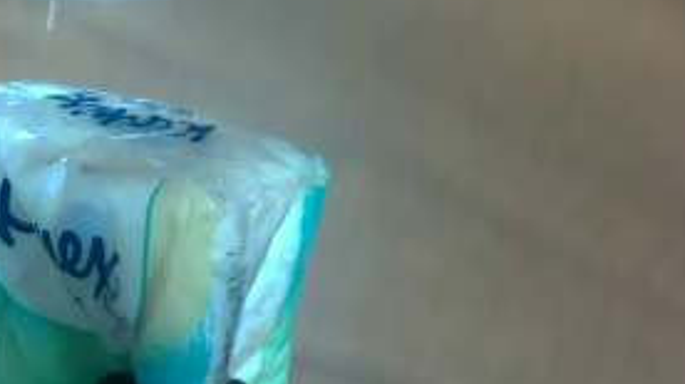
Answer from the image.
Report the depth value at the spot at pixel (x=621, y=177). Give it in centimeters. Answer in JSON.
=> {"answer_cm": 43.4}
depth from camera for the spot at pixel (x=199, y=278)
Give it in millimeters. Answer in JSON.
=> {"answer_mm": 83}
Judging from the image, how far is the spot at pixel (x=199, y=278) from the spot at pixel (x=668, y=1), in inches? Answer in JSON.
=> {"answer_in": 17.3}
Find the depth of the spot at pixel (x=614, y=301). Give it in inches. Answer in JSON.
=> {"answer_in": 16.5}
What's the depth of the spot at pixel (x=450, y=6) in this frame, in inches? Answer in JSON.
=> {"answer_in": 16.4}
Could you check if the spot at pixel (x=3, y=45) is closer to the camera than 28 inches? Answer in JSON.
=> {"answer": true}
